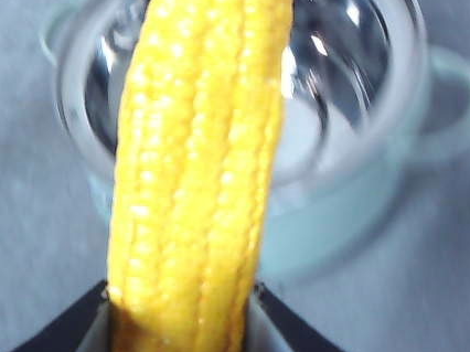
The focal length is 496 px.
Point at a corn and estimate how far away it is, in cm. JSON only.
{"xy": [197, 154], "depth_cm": 10.8}
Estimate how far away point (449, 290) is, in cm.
35.2
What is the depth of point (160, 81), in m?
0.107
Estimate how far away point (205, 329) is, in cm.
11.4
